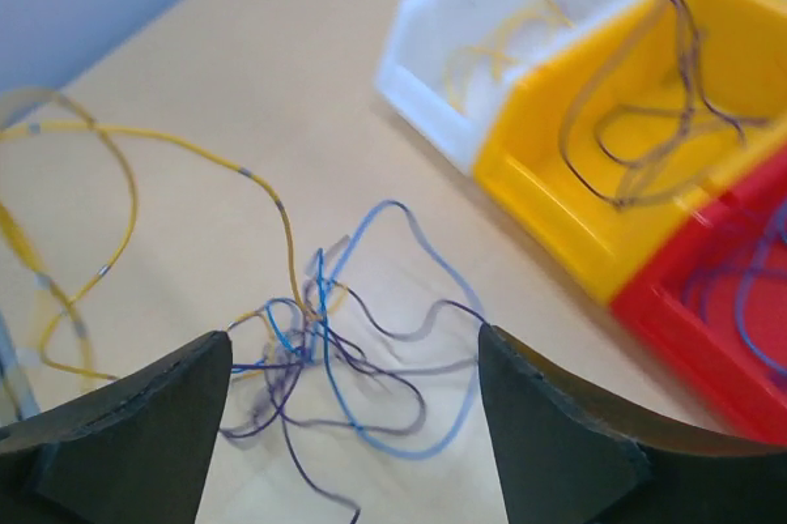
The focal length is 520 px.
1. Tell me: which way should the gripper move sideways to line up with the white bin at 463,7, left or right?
right
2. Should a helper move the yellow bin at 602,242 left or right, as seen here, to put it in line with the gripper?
left
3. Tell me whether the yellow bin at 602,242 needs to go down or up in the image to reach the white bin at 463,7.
up
